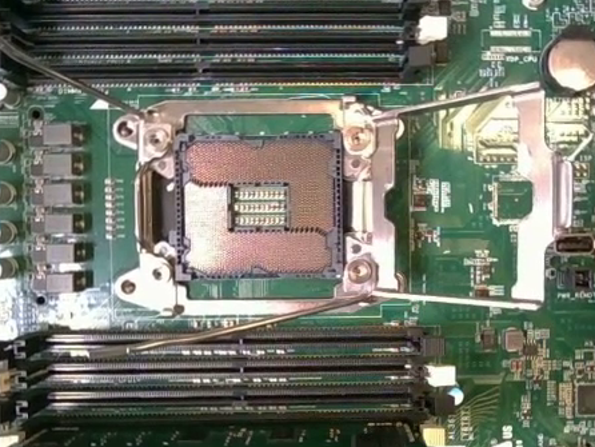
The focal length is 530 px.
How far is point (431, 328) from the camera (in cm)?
19.1
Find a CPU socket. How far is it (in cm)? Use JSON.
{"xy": [231, 207], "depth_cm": 18.7}
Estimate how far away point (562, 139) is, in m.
0.191
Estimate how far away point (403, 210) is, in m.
0.190
